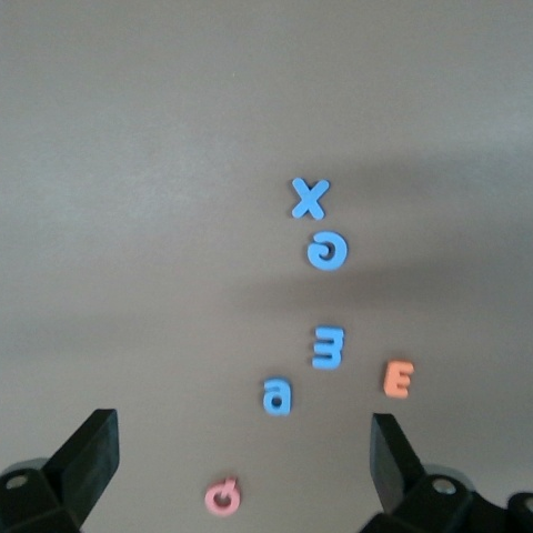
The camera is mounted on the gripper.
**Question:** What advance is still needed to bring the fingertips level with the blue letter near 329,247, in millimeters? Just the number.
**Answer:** 210

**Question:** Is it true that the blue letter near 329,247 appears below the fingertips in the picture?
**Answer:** no

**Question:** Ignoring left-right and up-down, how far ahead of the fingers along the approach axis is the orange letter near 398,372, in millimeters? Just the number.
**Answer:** 216

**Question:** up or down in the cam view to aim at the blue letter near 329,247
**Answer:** up

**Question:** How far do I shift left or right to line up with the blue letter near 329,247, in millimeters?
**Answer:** 59 to the right

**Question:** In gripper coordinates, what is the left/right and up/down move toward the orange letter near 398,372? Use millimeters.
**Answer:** 122 to the right, then 47 down

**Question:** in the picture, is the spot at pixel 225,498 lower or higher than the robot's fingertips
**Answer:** lower

